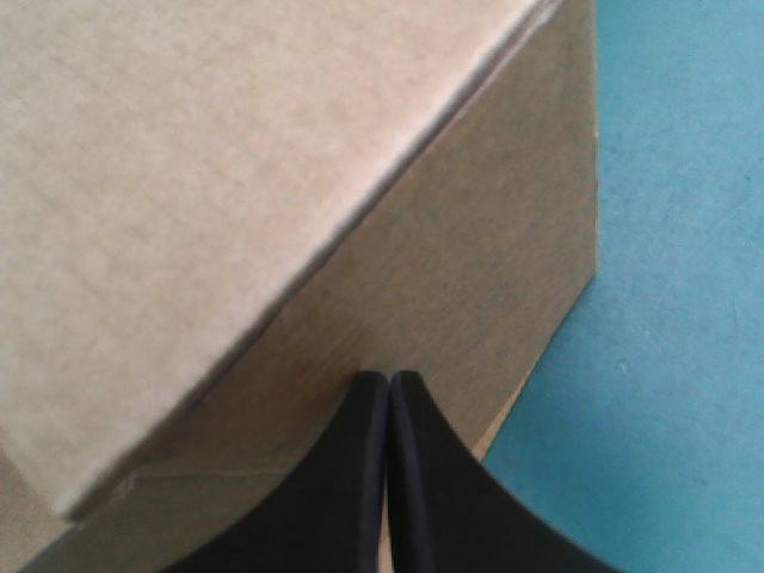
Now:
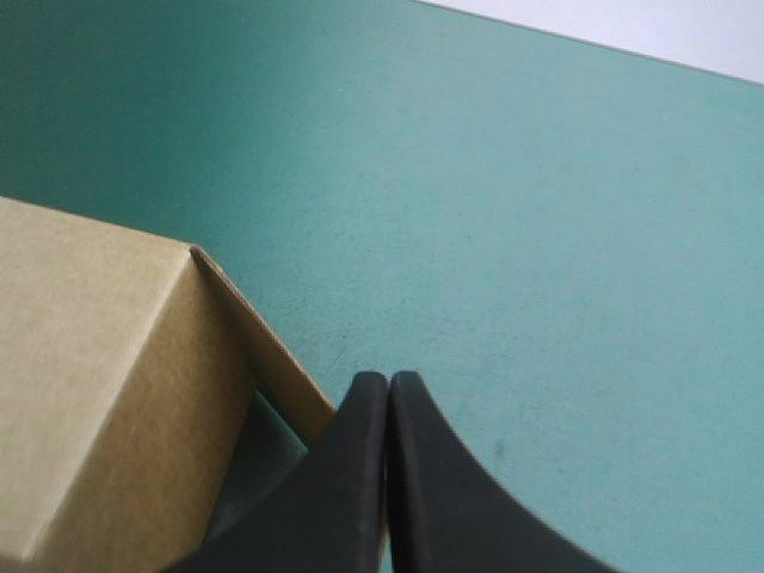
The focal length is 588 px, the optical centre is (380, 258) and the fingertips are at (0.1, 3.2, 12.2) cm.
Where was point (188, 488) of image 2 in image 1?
[486, 339]
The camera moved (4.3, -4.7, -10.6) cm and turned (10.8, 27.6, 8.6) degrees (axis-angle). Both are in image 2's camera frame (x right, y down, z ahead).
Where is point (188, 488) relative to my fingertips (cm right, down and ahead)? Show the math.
Match in image 1: (486, 339)
Lens distortion: small
Without the rotation = (486, 339) rotated by (-10.8, -27.6, -8.6) degrees = (216, 466)
Shift in x = 216 - 188 = 28 px
Pixels from centre = 216 - 380 = -164 px
Depth = (focal length · move right - pixels from centre · move ahead) / shift = (588 · 4.3 - (-164) · (-10.6)) / 28 = (2528.4 - 1738.4) / 28 = 790 / 28 = 28.2 cm
Right of the camera ≈ -9.1 cm
Down from the camera ≈ 10.9 cm
Offset = (right, down, depth) - fingertips = (-9.1, 10.9, 28.2) - (0.1, 3.2, 12.2) = (-9.2, 7.7, 16.0) cm
Between the fingers? no
